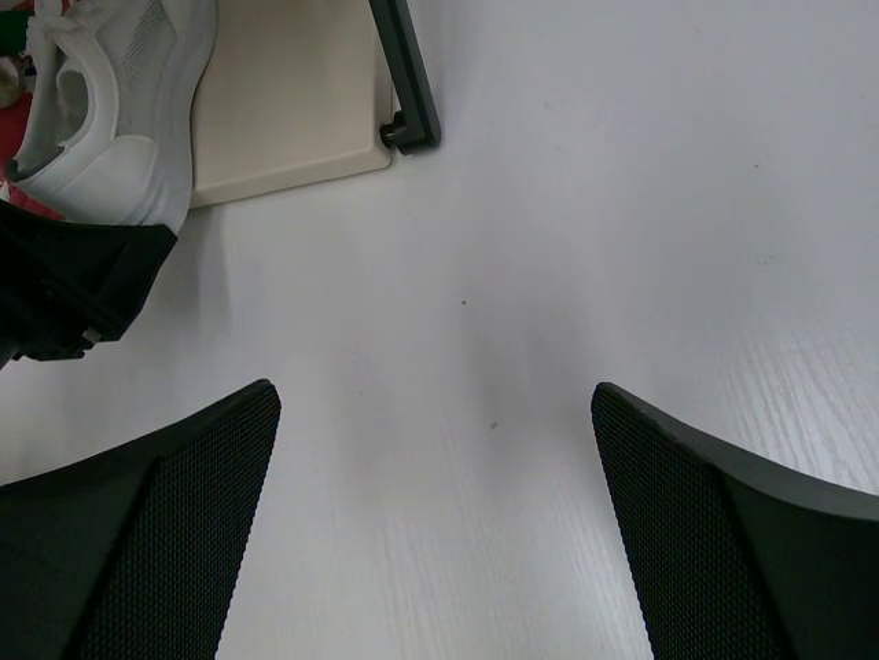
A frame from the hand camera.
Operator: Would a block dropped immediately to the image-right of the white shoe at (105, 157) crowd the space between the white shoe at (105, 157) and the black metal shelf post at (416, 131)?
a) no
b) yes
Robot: b
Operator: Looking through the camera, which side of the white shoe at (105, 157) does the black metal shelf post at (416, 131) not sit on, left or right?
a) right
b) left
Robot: b
